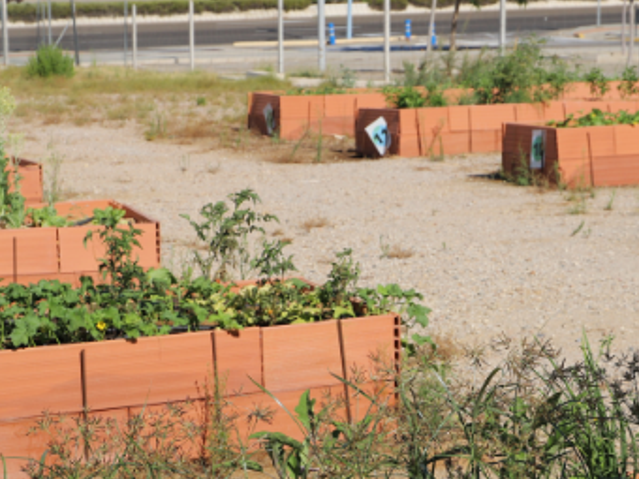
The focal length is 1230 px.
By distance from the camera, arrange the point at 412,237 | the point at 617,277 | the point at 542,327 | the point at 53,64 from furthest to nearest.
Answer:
the point at 53,64
the point at 412,237
the point at 617,277
the point at 542,327

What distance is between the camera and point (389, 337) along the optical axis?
478 cm

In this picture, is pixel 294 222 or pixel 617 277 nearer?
pixel 617 277

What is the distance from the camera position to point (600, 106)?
13595 mm

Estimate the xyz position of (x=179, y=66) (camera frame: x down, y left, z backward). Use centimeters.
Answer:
(-421, 338, -3031)

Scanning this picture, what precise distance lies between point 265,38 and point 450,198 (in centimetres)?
3144

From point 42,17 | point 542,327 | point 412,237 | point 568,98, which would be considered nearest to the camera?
point 542,327

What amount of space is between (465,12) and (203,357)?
50.4 m

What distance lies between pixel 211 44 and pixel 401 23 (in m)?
10.8

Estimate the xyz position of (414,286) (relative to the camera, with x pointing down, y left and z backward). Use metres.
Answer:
(0.29, -0.58, -7.53)

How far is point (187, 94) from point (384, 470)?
61.6ft

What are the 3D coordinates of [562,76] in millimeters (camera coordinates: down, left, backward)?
(-2081, -3087, -15346)

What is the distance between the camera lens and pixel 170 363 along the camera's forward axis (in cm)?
456

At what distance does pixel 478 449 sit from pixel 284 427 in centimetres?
203

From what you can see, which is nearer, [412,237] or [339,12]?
[412,237]

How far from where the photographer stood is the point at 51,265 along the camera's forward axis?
21.7 ft

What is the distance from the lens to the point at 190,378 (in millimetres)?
4589

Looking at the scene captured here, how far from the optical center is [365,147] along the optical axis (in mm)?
14347

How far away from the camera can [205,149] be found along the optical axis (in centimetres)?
1533

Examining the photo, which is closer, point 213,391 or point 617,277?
point 213,391

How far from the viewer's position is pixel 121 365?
4508 mm

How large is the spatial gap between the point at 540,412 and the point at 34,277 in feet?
14.0

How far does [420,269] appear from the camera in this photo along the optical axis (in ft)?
26.5
